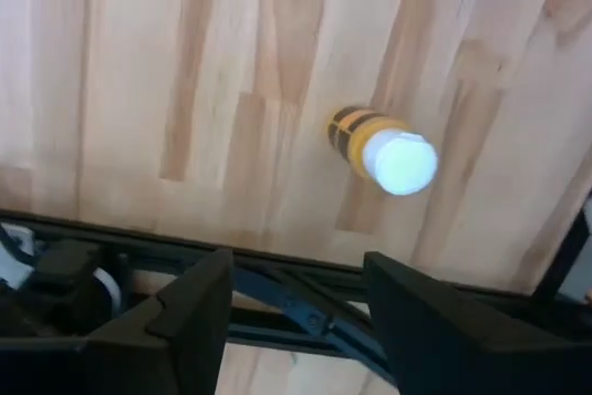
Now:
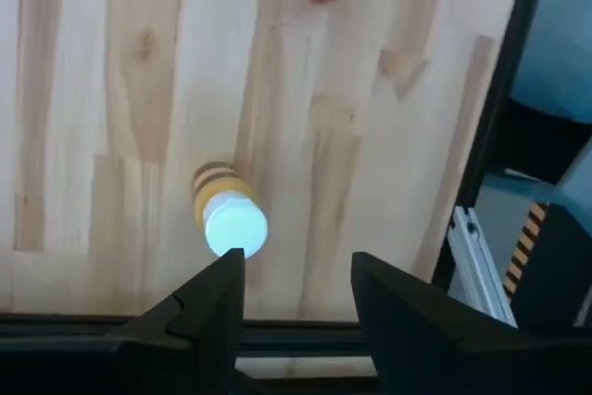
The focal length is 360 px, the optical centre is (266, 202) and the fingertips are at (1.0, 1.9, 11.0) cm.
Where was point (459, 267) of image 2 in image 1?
out of view
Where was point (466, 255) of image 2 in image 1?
out of view
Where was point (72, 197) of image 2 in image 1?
[215, 132]
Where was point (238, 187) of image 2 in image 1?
[401, 127]
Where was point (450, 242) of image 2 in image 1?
[588, 212]
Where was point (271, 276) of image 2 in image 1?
[388, 225]
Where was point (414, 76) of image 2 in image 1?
[583, 22]
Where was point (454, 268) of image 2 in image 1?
[587, 238]
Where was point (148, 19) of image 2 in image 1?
out of view
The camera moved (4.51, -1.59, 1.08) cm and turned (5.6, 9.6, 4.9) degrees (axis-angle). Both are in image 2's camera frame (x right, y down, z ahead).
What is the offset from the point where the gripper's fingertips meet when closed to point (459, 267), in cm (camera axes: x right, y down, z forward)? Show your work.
In image 1: out of view, so can't triangulate
Depth by eye ≈ 28.4 cm
Right of the camera ≈ 15.4 cm
Down from the camera ≈ 5.1 cm
From the fingertips = (right, down, depth) - fingertips = (15.4, 5.1, 28.4) - (1.0, 1.9, 11.0) = (14.4, 3.2, 17.4) cm
Would the fingertips close on that exact spot? no
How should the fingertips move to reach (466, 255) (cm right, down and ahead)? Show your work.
In image 1: out of view, so can't triangulate
Depth by eye ≈ 28.2 cm
Right of the camera = (x - centre x) * depth / focal length = (466 - 266) * 28.2 / 360 = 15.7 cm
Down from the camera = (y - centre y) * depth / focal length = (255 - 202) * 28.2 / 360 = 4.2 cm
From the fingertips = (right, down, depth) - fingertips = (15.7, 4.2, 28.2) - (1.0, 1.9, 11.0) = (14.7, 2.3, 17.2) cm
Would the fingertips close on that exact spot? no
